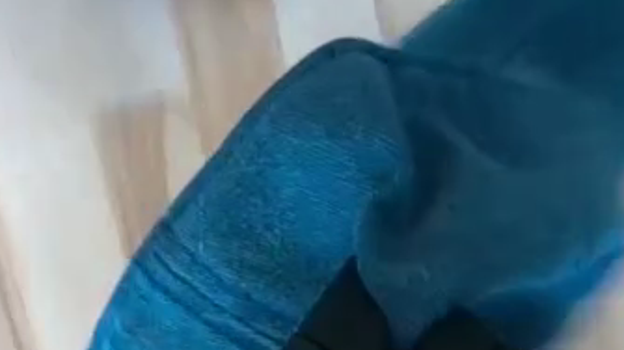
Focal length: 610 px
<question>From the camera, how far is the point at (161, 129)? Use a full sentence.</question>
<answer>The camera depth at the point at (161, 129) is 0.266m.</answer>
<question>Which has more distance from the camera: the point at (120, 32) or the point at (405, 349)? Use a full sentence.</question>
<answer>Checking the point at (405, 349) against the point at (120, 32), the farther from the camera turns out to be the point at (120, 32).</answer>
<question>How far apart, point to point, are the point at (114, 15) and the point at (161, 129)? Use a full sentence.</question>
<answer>A straight line from the point at (114, 15) to the point at (161, 129) would be 0.052m long.</answer>
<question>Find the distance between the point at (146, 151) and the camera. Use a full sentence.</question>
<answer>Measured from the camera, the point at (146, 151) is 0.267m away.</answer>
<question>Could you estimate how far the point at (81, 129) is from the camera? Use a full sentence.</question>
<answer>From the viewpoint of this photo, the point at (81, 129) is 0.264m away.</answer>
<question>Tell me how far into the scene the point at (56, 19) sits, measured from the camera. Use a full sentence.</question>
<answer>The point at (56, 19) is at a depth of 0.259m.</answer>
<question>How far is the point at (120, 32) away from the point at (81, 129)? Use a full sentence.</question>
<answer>A straight line from the point at (120, 32) to the point at (81, 129) would be 0.045m long.</answer>
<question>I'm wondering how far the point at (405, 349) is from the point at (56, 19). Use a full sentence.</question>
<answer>Between the point at (56, 19) and the point at (405, 349), the distance is 0.233m.</answer>
